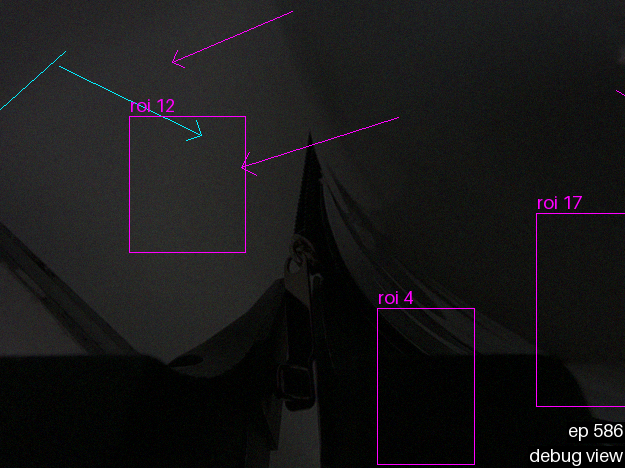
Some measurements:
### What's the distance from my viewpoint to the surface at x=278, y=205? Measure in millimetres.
Around 282 millimetres.

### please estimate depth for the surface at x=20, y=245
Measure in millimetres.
Its depth is about 322 millimetres.

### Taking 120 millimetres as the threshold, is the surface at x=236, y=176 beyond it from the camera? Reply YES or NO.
YES

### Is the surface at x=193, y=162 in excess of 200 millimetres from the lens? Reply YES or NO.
YES

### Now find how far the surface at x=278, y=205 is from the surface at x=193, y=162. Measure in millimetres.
Close to 83 millimetres.

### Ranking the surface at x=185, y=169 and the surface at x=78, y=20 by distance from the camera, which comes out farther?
The surface at x=78, y=20 lies farther out.

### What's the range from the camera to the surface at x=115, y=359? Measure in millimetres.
Roughly 34 millimetres.

